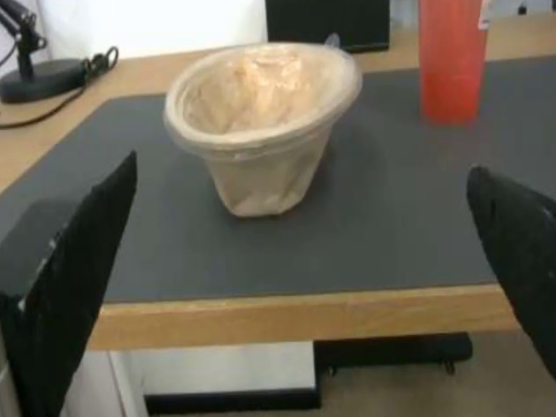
- the camera and the surface at (11, 291) less than 10 centimeters apart? Write 1 for yes and 0 for no.
- 1
- the camera and the surface at (125, 28) less than 200 centimeters apart? Write 1 for yes and 0 for no.
- 1
- the camera and the surface at (290, 399) less than 300 centimeters apart? Write 1 for yes and 0 for no.
- 1
- the camera and the surface at (227, 139) less than 13 centimeters apart? Write 1 for yes and 0 for no.
- 0
- the camera and the surface at (449, 105) less than 100 centimeters apart? Write 1 for yes and 0 for no.
- 1
- the camera and the surface at (315, 382) less than 200 centimeters apart? Write 1 for yes and 0 for no.
- 1
- how far away is the surface at (315, 382) from the surface at (11, 291)
Round it.
- roughly 119 centimeters
